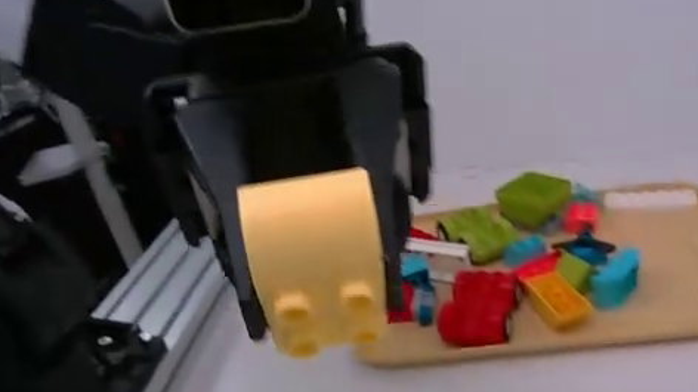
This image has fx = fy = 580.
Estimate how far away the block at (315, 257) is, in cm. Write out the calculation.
True size ≈ 4.1 cm
Opposite edges: (300, 177), (331, 343)
Apparent size = √((331 - 300)² + (343 - 177)²) = 169 px
Depth = focal length × true size / apparent size = 580 × 4.1 / 169 = 14.1 cm
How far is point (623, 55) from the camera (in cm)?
73.7
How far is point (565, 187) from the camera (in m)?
0.64
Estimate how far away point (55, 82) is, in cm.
26.3
